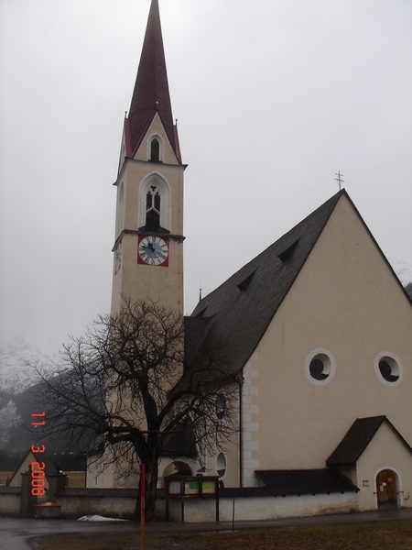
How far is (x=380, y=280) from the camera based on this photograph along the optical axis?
92.6 feet

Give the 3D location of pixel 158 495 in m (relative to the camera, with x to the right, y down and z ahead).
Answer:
(-1.68, 7.85, 22.67)

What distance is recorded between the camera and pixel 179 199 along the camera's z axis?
38.6 metres

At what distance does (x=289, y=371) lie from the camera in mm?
25844

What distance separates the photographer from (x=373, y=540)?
15133 millimetres

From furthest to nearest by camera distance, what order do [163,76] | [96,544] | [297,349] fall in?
[163,76], [297,349], [96,544]

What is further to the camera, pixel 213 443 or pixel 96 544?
pixel 213 443

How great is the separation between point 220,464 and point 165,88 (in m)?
25.6

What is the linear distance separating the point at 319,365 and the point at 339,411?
2032 millimetres

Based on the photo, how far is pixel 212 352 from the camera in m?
25.5

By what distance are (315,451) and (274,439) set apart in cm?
176

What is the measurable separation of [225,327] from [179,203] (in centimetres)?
909

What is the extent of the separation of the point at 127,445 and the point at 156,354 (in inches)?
195

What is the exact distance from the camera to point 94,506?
79.5 feet

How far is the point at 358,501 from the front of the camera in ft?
76.1

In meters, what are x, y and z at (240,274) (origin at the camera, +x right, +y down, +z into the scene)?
(2.20, -0.03, 40.81)

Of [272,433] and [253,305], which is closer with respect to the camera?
[272,433]

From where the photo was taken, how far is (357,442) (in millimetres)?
24562

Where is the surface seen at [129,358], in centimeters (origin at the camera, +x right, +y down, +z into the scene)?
(-274, 300, 2278)

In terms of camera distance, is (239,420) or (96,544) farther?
(239,420)

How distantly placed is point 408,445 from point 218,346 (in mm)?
9527

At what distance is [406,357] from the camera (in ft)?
90.6

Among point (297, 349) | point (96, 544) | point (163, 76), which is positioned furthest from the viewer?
point (163, 76)
